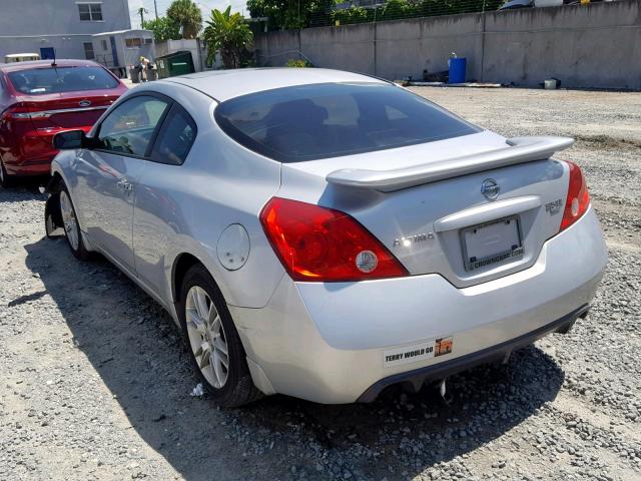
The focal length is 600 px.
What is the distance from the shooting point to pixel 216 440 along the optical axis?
109 inches

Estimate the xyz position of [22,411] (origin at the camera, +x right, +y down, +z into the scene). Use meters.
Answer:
(-1.54, 0.88, 3.08)

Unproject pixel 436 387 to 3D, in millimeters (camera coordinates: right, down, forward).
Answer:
(577, 732, 2979)

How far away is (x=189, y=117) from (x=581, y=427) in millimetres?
2500

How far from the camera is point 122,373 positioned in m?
3.42

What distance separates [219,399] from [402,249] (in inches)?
49.8

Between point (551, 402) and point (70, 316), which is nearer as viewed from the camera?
point (551, 402)

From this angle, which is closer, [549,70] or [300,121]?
[300,121]

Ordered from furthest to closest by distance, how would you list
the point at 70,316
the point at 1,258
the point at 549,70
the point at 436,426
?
the point at 549,70, the point at 1,258, the point at 70,316, the point at 436,426

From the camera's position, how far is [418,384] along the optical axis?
2391 mm

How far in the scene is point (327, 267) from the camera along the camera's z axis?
2291 mm

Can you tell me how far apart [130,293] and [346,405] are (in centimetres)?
225

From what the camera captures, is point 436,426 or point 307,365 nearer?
point 307,365

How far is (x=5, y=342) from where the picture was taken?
152 inches

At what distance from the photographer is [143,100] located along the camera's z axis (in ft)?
13.1

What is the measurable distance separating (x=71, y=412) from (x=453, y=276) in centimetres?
206

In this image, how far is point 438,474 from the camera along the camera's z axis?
2.47 m

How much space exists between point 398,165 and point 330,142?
44 cm

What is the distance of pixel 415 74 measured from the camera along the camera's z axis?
92.8ft

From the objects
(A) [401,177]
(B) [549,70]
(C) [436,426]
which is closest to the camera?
(A) [401,177]

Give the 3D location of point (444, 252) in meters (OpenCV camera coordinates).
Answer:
(0.49, 0.05, 2.37)

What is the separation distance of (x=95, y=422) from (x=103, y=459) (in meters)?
0.31

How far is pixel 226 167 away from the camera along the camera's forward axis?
9.45ft
